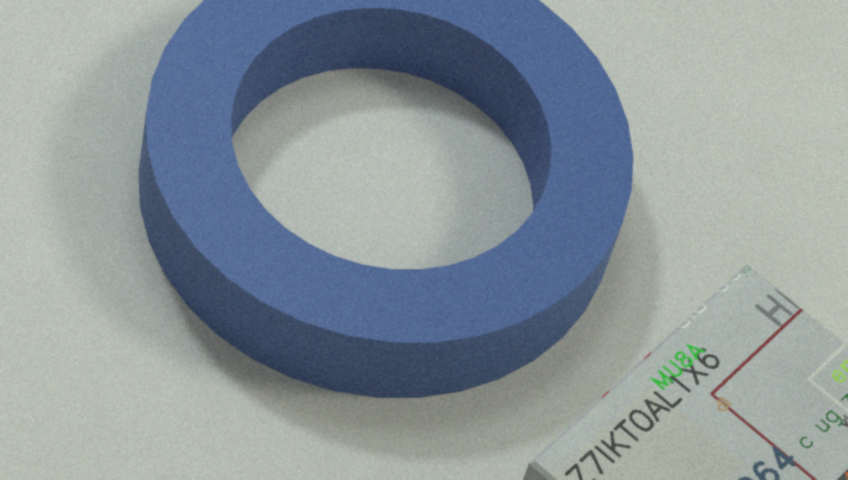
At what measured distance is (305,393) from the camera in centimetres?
67.6

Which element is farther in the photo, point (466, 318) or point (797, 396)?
point (466, 318)

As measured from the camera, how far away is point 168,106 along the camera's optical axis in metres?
0.686

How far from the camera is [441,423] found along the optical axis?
2.220ft

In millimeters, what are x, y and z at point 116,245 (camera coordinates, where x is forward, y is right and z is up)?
(691, -72, -1)

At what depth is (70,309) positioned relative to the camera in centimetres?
67.9

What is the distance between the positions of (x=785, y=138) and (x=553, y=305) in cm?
10.0

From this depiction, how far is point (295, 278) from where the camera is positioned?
2.179ft

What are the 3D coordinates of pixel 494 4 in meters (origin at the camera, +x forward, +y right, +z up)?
(0.718, 0.017, 0.057)

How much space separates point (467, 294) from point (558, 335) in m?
0.033

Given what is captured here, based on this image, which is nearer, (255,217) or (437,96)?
(255,217)

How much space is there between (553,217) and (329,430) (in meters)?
0.072

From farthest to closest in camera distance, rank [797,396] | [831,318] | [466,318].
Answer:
1. [831,318]
2. [466,318]
3. [797,396]

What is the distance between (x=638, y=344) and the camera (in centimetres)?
69.7

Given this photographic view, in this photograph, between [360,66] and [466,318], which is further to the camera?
[360,66]

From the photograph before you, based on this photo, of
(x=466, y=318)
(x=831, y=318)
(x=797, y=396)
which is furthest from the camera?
(x=831, y=318)

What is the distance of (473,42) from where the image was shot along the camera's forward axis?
71.4 cm

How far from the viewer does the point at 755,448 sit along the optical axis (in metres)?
0.547

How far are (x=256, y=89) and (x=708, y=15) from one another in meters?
0.125

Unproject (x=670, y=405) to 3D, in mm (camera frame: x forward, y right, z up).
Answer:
(550, 46, -31)

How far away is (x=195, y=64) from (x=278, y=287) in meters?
0.065

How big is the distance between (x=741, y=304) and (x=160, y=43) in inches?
8.40

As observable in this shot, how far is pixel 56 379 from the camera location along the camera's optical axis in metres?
0.668
